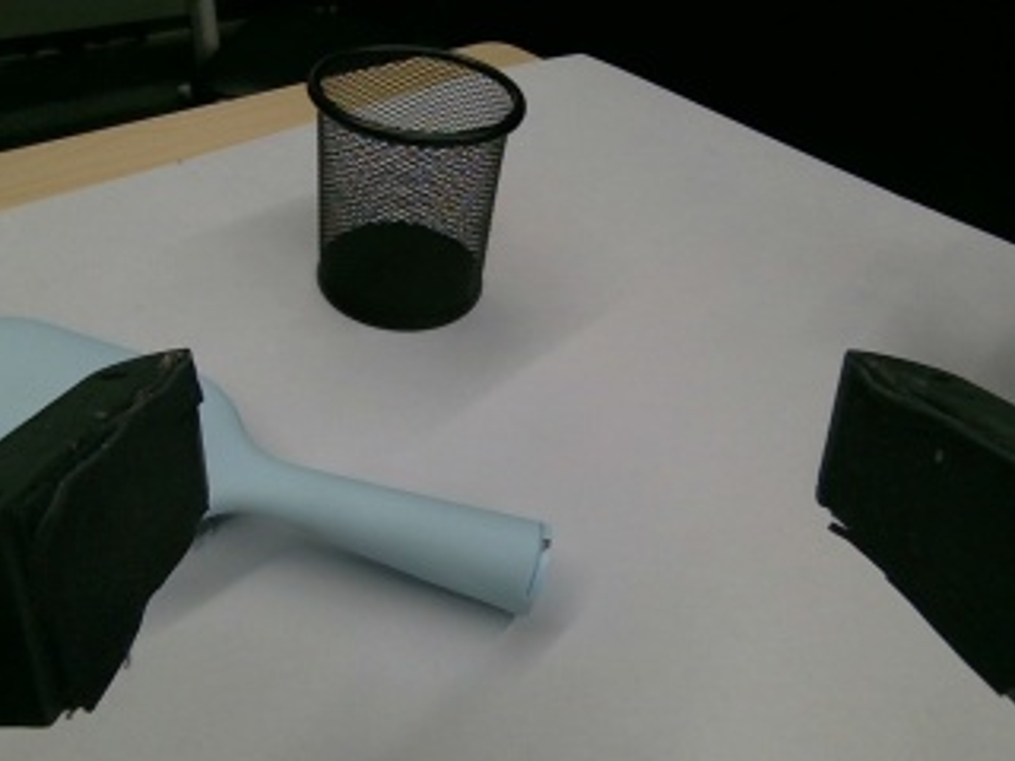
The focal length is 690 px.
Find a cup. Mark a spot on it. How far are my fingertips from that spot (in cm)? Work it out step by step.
Where the fingertips would meet: pixel (530, 393), depth ≈ 11.2 cm
Cup: pixel (420, 106), depth ≈ 32.7 cm
Ahead = object depth − fingertip depth = 32.7 − 11.2 = 21.5 cm
Right of the fingertips ≈ -3.3 cm
Down from the fingertips ≈ -13.3 cm
Straight-line distance = √(ahead² + right² + down²) = √(21.5² + (-3.3)² + (-13.3)²) = 25.5 cm
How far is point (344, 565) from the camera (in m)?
0.236
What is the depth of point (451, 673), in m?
0.215
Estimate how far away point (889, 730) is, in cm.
22.1
